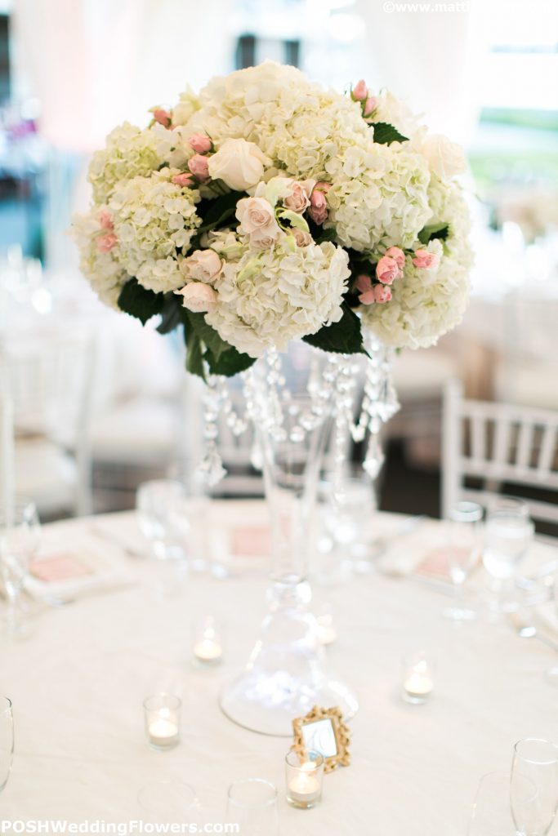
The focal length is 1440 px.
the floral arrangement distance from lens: 5.7 feet
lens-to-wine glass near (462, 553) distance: 7.2 feet
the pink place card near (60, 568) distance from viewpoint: 7.6 feet
